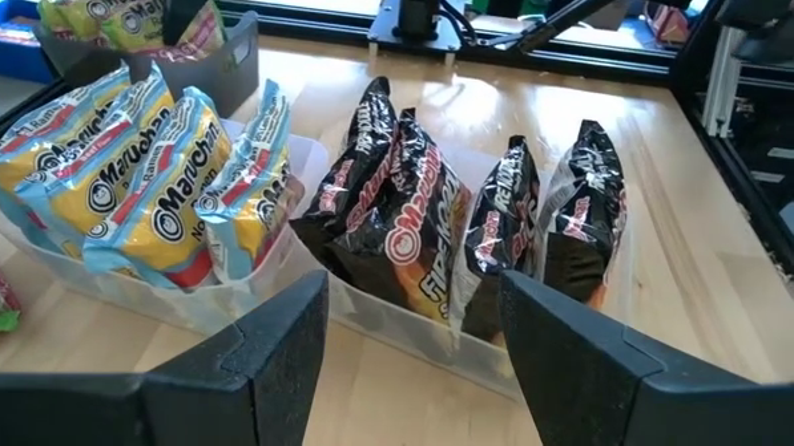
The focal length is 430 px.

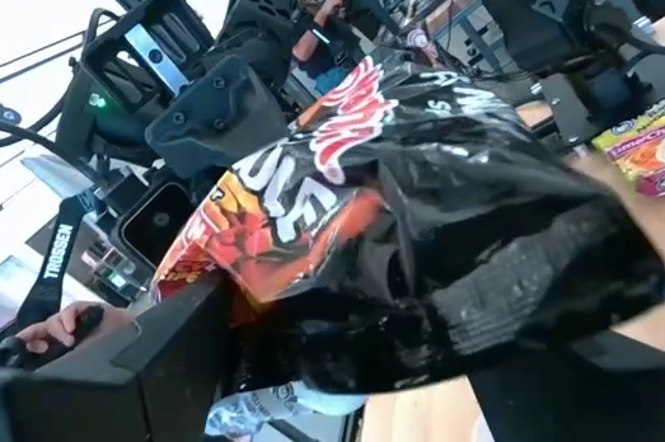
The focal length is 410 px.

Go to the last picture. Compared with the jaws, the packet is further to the right in the image.
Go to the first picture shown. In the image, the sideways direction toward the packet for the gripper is left.
